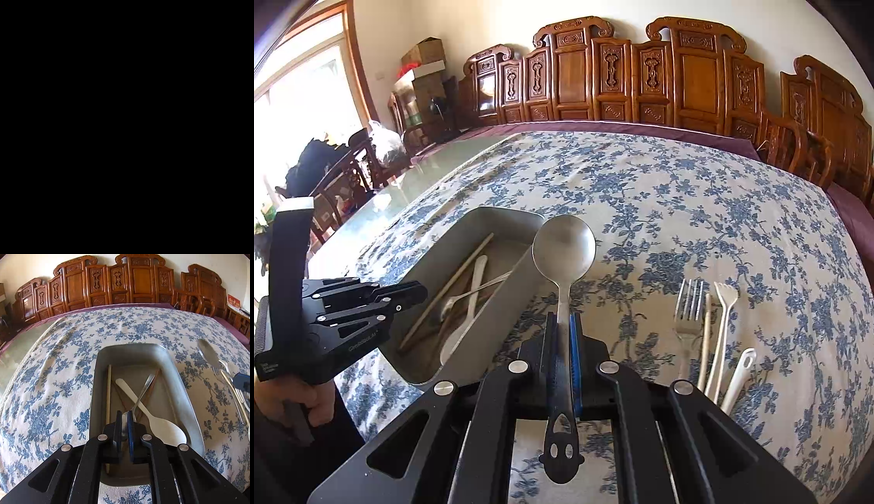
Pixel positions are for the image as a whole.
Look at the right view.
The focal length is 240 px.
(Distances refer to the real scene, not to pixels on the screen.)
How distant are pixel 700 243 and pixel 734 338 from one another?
12.8cm

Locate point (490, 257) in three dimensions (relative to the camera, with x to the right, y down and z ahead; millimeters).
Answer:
(-91, -6, 293)

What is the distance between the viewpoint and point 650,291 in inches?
8.88

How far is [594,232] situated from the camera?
300mm

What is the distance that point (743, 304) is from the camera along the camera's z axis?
19.1 centimetres

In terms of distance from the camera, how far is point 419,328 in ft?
0.76

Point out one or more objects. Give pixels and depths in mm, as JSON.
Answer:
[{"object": "grey metal tray", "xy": [502, 289], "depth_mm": 189}, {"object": "pale chopstick", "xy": [706, 342], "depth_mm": 174}, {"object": "small metal spoon", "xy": [471, 293], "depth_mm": 248}, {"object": "metal fork", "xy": [690, 306], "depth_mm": 205}, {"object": "white spoon", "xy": [739, 372], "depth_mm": 142}, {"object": "large metal spoon", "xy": [564, 248], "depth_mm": 159}]

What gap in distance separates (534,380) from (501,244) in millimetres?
248

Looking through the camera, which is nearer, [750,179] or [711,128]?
[750,179]

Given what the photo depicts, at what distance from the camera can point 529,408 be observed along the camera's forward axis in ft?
0.21

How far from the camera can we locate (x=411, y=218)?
424 millimetres

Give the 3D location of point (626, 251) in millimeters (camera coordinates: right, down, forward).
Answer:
(73, -11, 269)

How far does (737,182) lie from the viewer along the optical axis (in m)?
0.35

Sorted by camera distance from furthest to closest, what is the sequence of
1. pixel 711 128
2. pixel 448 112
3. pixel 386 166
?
1. pixel 448 112
2. pixel 386 166
3. pixel 711 128

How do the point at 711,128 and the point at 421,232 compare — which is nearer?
the point at 421,232

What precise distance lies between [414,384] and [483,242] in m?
0.20

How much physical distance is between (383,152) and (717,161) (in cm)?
203.6

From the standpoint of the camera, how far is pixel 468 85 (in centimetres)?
139.6
